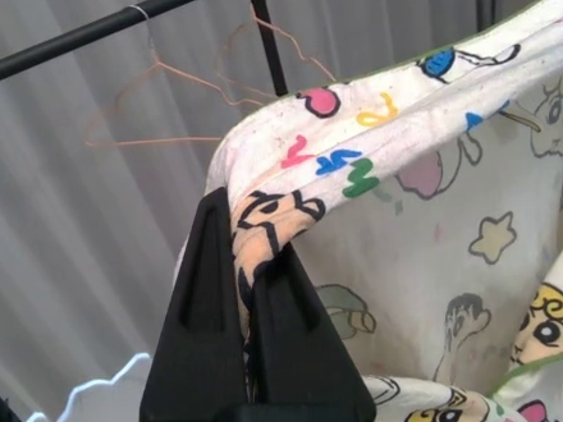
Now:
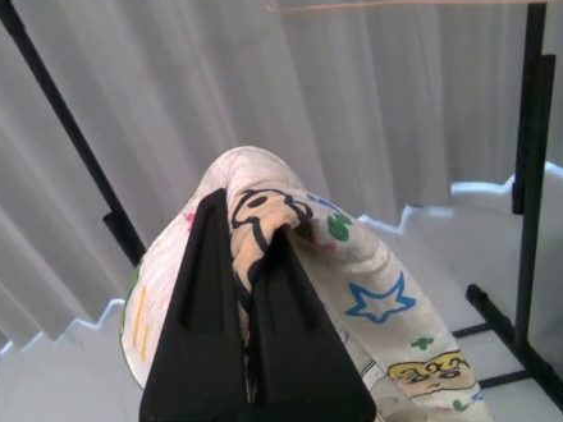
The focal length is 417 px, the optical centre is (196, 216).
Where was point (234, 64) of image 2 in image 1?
[78, 182]
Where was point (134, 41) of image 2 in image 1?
out of view
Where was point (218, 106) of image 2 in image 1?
[68, 221]
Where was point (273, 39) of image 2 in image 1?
[111, 156]
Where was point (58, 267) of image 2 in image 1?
out of view
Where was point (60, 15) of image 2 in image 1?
out of view
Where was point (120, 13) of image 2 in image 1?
out of view
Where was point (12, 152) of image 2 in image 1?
out of view
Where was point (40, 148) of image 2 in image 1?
out of view
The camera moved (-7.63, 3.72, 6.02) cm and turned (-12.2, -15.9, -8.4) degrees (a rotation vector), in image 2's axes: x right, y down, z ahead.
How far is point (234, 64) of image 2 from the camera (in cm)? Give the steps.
Same point in image 1: (78, 182)
Lens distortion: small
Without the rotation = (78, 182) rotated by (12.2, 15.9, 8.4) degrees = (207, 84)
Disparity in x = 207 - 234 = -27 px
Pixels from centre = 207 - 196 = 11 px
Depth = (focal length · move right - pixels from centre · move ahead) / disparity = (417 · (-7.63) - 11 · 6.02) / (-27) = (-3181.71 - 66.22) / (-27) = -3247.93 / (-27) = 120.3 cm
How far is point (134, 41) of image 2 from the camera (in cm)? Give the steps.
Same point in image 1: out of view, so can't triangulate
Estimated depth ≈ 114.0 cm
